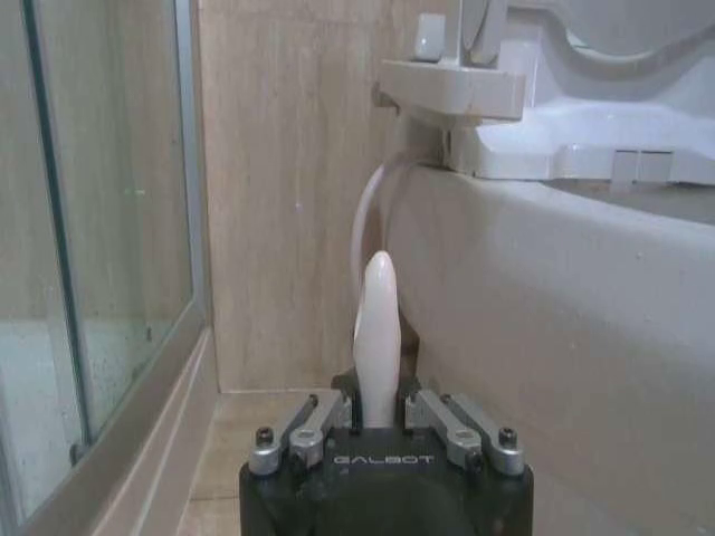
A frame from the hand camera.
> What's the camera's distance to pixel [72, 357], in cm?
38.6
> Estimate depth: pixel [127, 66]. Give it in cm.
50.7
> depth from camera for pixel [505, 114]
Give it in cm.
26.5
